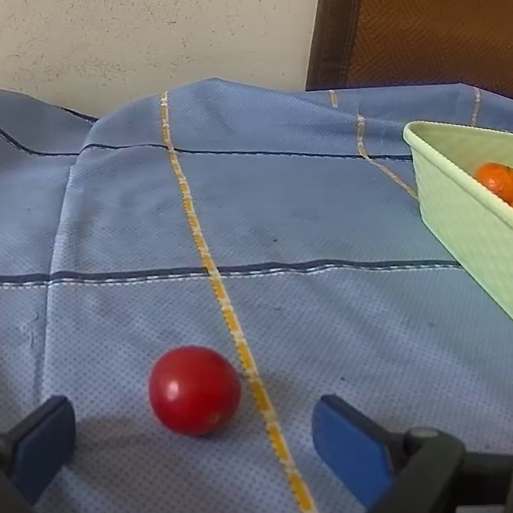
Does dragging the small orange fruit at pixel (503, 181) leftward take it away from the middle of the image? Answer: No.
Would a robot be mistaken if it reported that the small orange fruit at pixel (503, 181) appears right of the red tomato at pixel (193, 385) in the camera image? Answer: No.
Hooking the blue cloth at pixel (40, 267) and towing it rightward across the picture would take it which way, away from the centre or toward the centre? Answer: Toward the centre.
